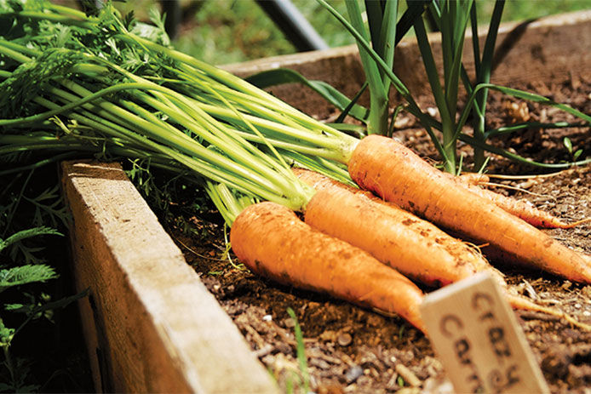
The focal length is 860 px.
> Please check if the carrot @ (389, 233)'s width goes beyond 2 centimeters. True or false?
True
